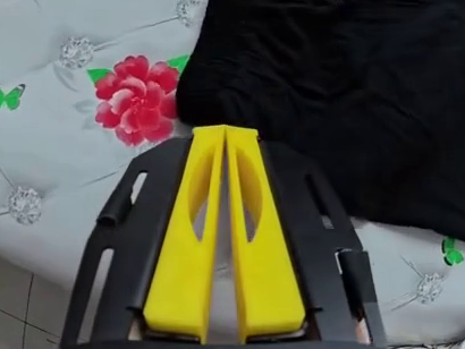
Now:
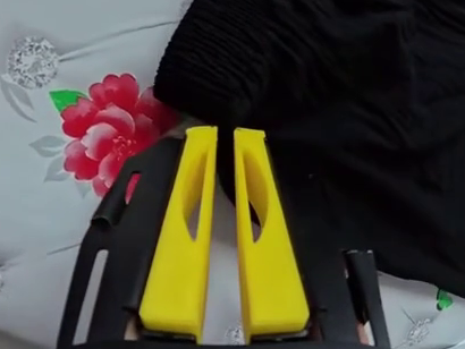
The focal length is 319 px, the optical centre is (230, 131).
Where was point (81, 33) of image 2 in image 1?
[109, 31]
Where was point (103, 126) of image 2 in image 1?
[124, 91]
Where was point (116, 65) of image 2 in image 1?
[134, 50]
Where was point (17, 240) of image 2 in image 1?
[57, 177]
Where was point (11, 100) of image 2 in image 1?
[61, 77]
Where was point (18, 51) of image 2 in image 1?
[66, 46]
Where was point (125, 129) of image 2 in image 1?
[139, 92]
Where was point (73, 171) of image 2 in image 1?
[101, 122]
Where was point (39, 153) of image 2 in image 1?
[78, 111]
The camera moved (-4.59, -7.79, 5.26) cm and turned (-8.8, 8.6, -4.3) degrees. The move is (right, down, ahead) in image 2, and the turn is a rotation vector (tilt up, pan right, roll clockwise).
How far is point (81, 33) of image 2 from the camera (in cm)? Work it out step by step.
Same point in image 1: (109, 31)
Lens distortion: too large to triangulate
Depth by eye ≈ 18.1 cm
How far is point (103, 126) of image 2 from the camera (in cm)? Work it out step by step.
Same point in image 1: (124, 91)
Lens distortion: too large to triangulate
Depth by eye ≈ 18.5 cm
